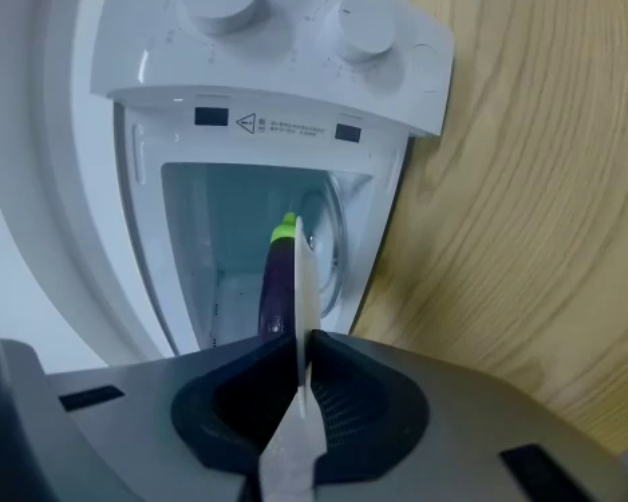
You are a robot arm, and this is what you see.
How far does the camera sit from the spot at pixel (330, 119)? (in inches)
around 5.4 in

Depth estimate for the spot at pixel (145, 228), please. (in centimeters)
around 13.0 cm

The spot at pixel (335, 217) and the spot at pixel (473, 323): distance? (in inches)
around 7.0 in

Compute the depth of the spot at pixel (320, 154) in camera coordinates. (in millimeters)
around 149 mm

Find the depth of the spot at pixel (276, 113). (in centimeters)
around 12.1 cm

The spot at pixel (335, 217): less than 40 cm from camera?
yes

